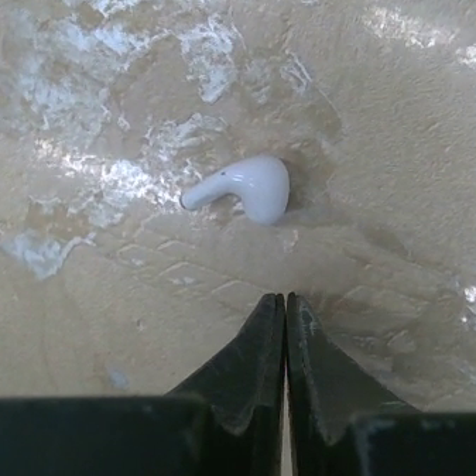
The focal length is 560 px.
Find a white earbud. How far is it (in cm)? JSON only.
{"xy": [259, 178], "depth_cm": 14.8}
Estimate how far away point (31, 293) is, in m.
0.18
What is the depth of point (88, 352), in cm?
17.8
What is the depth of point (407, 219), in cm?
15.0
